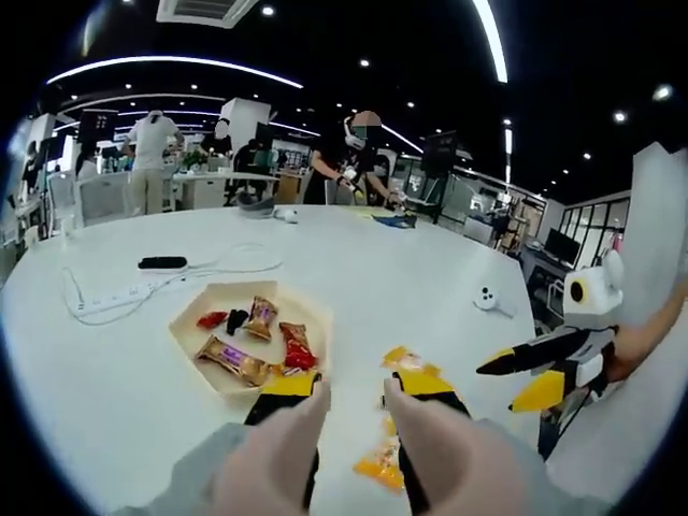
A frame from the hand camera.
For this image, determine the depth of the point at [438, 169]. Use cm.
About 167.7 centimeters
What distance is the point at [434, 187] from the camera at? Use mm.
About 1714 millimeters
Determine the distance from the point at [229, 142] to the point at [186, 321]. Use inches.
About 161.6 inches
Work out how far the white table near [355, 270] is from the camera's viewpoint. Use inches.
About 21.4 inches
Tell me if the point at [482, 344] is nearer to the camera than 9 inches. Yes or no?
No
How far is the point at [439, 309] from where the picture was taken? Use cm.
About 44.9 centimeters
